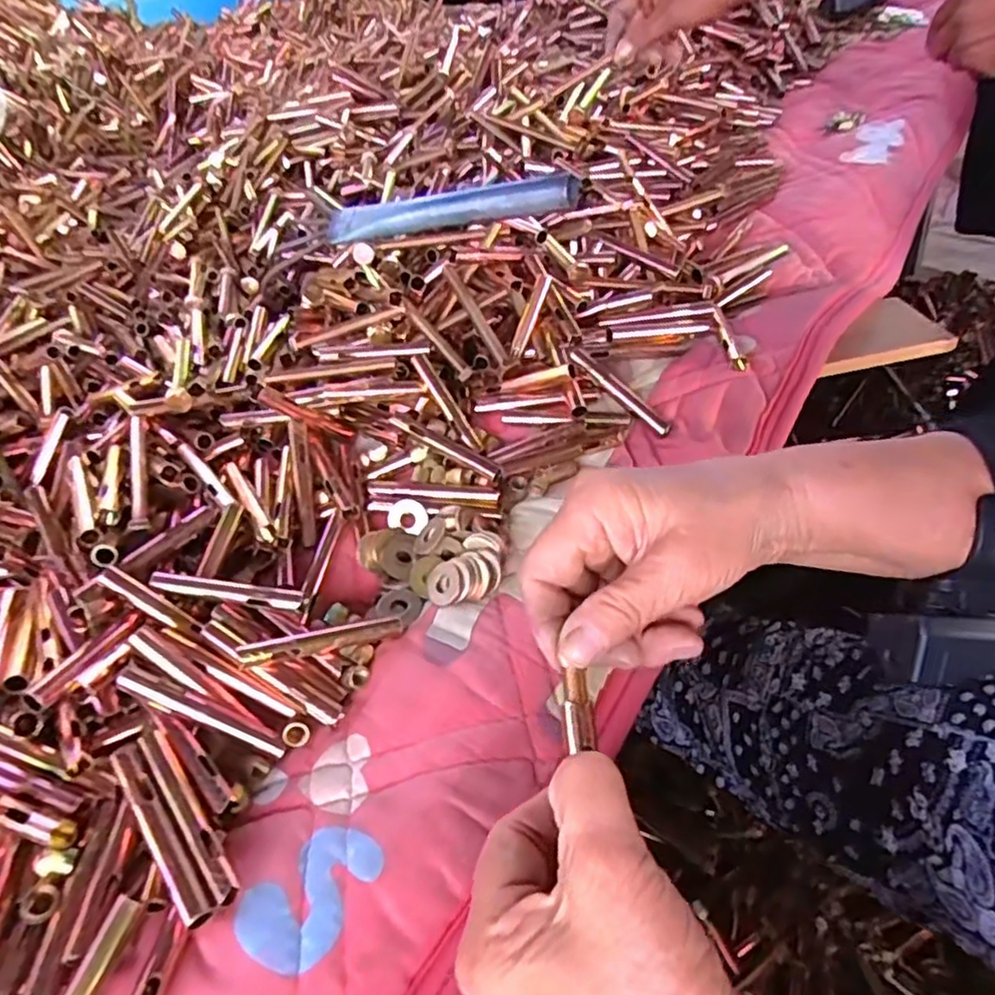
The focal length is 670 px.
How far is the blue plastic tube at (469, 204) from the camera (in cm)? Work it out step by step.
Opposite edges: (325, 232), (580, 190)
True size ≈ 19.7 cm
Size in the image = √((580 − 325)² + (232 − 190)²) = 258 px
Distance from the camera = focal length × true size / size in the image = 670 × 19.7 / 258 = 51.2 cm
